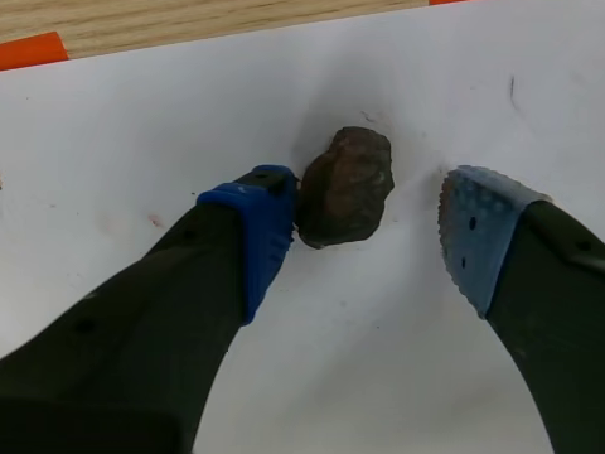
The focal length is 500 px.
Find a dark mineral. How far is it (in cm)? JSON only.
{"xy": [347, 183], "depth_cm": 10.5}
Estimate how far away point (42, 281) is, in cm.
14.0
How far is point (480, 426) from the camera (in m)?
0.158
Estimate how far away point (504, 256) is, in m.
0.107
